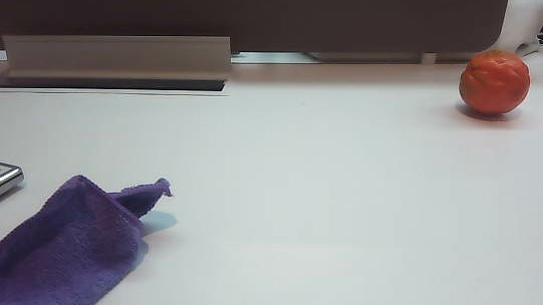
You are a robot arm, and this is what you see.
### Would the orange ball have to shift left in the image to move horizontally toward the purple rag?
yes

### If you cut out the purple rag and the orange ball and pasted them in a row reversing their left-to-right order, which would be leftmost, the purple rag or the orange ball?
the orange ball

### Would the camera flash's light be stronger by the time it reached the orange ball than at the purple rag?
no

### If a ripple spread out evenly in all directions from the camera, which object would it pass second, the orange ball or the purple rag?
the orange ball

